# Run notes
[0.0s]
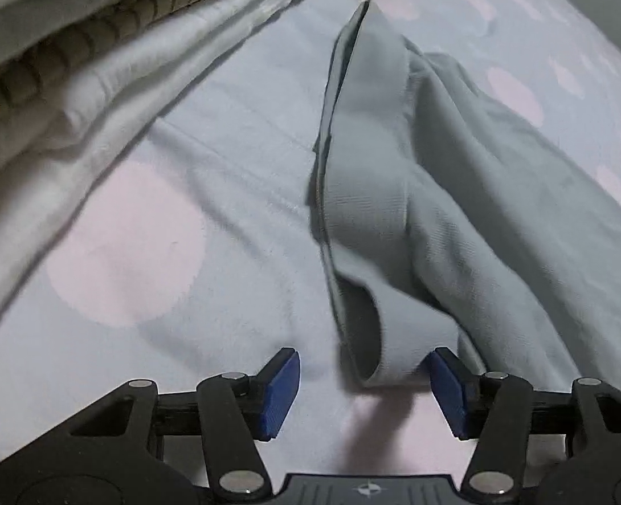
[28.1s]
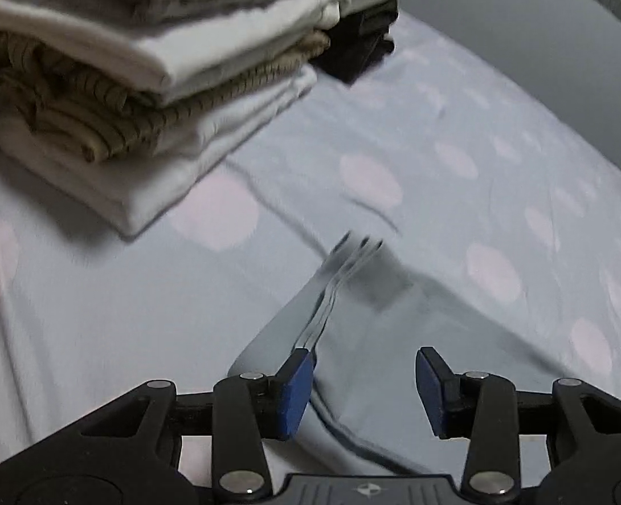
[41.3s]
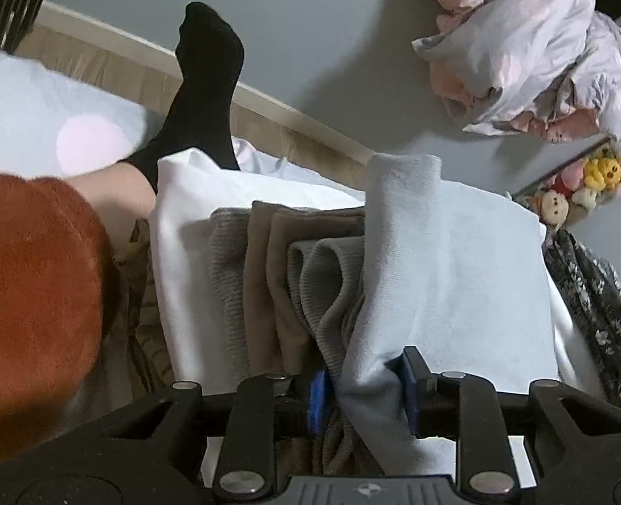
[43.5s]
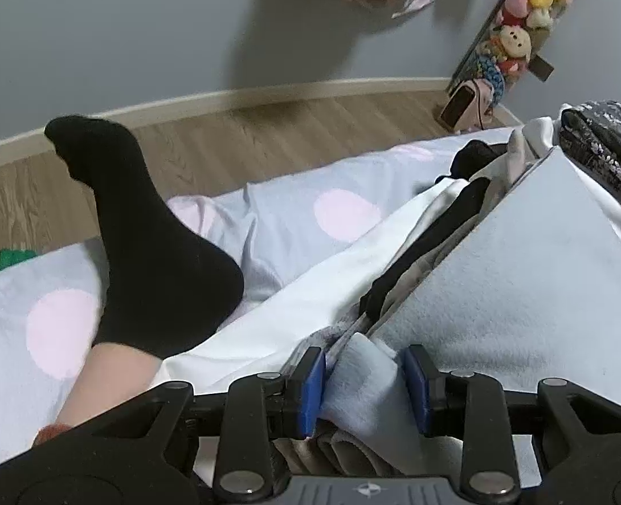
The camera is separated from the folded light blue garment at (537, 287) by 6.0 inches.
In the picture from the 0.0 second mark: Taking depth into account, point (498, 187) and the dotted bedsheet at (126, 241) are 7.0 inches apart.
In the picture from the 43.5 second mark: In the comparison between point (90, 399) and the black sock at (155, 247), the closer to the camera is point (90, 399).
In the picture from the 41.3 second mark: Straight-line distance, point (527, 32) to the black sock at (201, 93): 31.6 inches.
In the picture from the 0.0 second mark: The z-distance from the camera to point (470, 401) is 3.8 inches.
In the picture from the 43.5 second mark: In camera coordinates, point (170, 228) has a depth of 11.0 inches.
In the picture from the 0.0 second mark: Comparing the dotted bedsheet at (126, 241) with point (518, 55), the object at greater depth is point (518, 55).
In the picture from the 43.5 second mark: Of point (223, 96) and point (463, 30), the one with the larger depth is point (463, 30).
